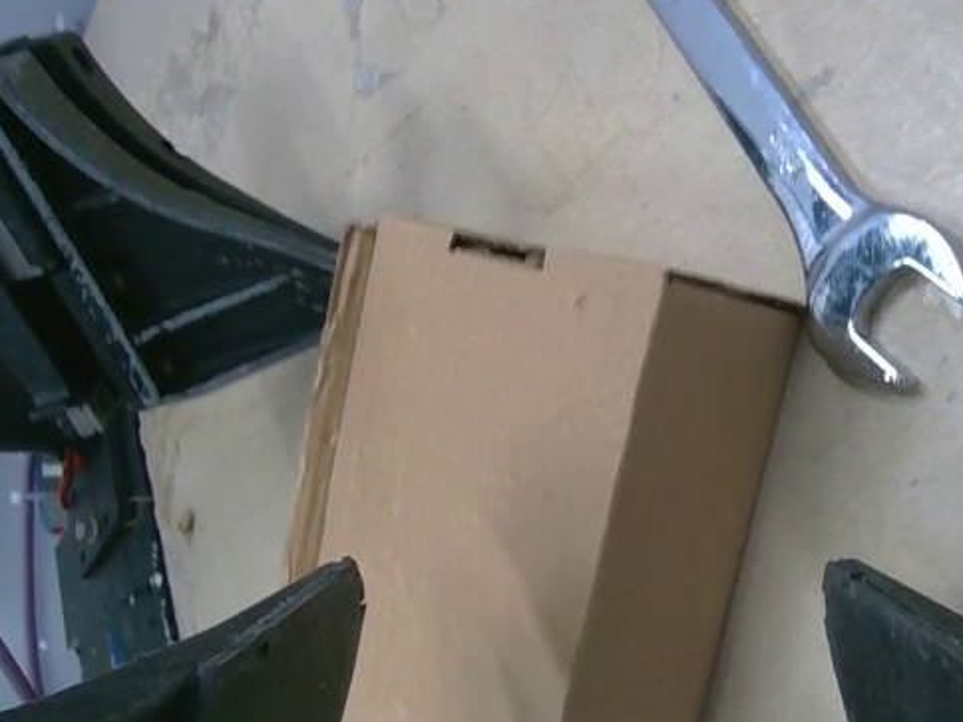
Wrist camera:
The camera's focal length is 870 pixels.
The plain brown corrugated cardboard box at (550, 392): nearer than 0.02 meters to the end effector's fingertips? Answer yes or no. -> no
